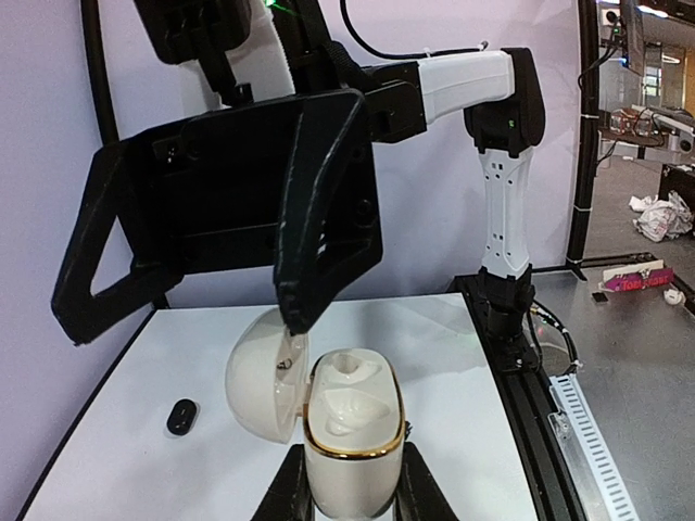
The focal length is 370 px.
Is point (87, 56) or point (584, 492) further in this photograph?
point (87, 56)

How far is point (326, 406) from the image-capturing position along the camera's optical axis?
0.267 feet

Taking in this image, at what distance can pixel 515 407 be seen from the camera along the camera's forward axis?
47.2 centimetres

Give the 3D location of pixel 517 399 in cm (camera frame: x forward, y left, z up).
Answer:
(48.3, -26.4, -20.4)

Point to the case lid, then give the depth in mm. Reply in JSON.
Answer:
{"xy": [262, 375], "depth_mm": 88}

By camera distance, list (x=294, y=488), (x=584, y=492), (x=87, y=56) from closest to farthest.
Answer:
(x=294, y=488) < (x=584, y=492) < (x=87, y=56)

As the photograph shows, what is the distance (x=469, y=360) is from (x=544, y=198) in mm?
410

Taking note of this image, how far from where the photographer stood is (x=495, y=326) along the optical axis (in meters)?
0.584

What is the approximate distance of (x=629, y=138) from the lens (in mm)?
606

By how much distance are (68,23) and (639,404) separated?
1229mm

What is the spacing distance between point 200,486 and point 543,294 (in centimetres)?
72.1

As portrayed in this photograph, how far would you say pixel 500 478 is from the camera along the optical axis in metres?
0.378

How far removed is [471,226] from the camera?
768mm

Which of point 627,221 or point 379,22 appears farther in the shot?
point 627,221

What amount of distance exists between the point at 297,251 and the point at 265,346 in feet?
0.086

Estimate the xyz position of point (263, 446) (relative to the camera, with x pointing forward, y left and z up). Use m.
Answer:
(0.473, 0.107, -0.259)

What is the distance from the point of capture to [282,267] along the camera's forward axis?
0.281 ft

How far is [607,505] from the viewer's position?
29.8 centimetres
